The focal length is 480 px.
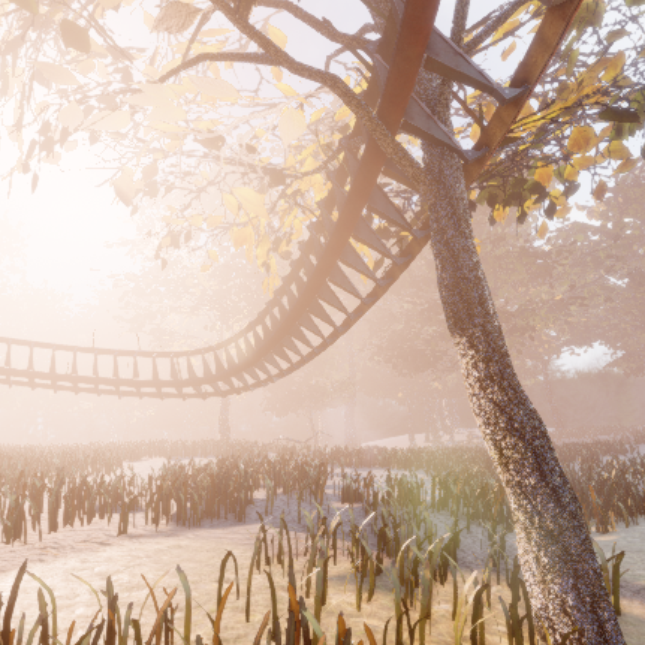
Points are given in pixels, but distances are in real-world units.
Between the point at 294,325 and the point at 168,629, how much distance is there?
9308 mm

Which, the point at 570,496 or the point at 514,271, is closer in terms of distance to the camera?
the point at 570,496

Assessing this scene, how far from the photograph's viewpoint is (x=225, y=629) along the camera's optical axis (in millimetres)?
5544

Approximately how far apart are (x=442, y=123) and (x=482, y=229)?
50.0m

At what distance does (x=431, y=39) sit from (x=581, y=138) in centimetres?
555

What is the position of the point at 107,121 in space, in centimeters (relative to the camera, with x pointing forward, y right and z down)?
(682, -304, -275)

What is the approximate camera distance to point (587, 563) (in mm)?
5002

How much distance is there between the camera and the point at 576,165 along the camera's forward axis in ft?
40.8

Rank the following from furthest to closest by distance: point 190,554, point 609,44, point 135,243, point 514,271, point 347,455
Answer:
point 514,271, point 135,243, point 347,455, point 609,44, point 190,554

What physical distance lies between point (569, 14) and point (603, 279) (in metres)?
58.3

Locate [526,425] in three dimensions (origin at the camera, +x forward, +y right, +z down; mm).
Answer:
(5655, 2323, 1228)

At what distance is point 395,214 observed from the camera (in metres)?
8.49

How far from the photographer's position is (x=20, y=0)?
15.6 feet

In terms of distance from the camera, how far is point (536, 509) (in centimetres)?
533

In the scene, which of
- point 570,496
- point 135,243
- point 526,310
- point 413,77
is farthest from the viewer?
point 526,310

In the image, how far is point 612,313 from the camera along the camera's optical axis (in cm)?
7049

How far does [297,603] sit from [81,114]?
21.7 ft

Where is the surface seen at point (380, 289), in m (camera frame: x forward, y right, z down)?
(10.80, 1.22, -0.65)

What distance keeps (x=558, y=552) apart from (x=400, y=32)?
589 cm

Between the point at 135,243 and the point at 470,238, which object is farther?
the point at 135,243

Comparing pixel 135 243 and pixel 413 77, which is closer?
pixel 413 77

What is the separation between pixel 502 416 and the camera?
5.75 metres

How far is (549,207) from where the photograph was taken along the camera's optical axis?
14.0m
